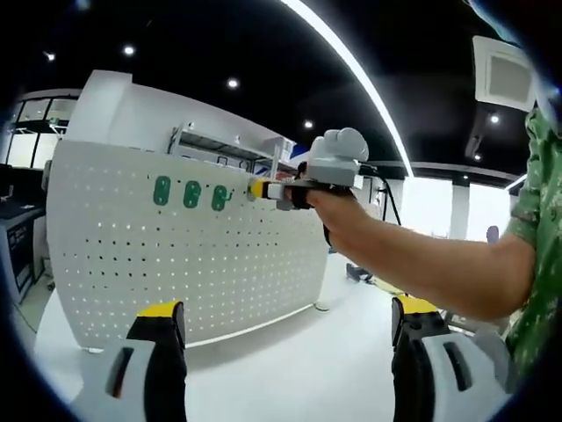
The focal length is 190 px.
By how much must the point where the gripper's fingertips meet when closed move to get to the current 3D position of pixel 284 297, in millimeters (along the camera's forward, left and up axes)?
(348, 2, -173)

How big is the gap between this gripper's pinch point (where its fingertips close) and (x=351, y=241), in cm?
11.0

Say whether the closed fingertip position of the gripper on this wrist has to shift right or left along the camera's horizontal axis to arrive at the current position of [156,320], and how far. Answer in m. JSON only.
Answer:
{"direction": "left", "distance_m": 0.064}

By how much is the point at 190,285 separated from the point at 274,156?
2673 millimetres

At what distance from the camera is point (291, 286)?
487 millimetres

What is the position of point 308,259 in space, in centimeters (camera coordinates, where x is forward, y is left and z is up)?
(52.5, -6.6, -12.8)

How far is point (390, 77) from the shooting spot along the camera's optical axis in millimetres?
1736

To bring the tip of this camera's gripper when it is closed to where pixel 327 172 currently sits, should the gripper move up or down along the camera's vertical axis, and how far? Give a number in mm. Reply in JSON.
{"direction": "up", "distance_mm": 102}

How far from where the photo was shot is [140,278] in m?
0.220

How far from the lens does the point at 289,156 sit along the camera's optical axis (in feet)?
10.351

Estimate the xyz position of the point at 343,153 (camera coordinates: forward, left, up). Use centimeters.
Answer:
(20.9, -7.0, 7.5)

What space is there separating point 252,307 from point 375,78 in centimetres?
293.1

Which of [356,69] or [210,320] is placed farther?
[356,69]

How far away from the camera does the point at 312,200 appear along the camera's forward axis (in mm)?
232

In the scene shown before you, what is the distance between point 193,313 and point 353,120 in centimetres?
389.3

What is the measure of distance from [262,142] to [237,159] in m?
0.663

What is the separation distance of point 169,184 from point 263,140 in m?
3.428

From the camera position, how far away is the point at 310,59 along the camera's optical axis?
1798 mm

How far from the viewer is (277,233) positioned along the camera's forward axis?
0.426 m

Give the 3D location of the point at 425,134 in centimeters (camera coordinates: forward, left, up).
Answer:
(278.5, -290.9, 167.2)

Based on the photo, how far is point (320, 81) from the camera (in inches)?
88.64

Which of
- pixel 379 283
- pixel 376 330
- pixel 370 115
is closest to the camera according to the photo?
pixel 376 330

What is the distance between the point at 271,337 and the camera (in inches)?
15.25

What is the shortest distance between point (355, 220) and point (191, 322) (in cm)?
34.5

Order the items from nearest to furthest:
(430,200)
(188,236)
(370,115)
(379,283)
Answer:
(188,236), (379,283), (370,115), (430,200)

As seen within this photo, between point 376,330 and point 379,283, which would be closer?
point 376,330

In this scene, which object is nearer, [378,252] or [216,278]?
[378,252]
